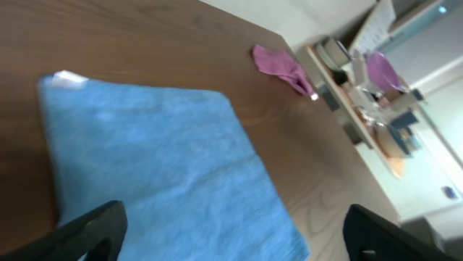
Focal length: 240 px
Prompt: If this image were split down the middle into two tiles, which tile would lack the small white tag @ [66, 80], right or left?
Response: right

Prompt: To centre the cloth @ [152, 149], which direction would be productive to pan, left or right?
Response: left

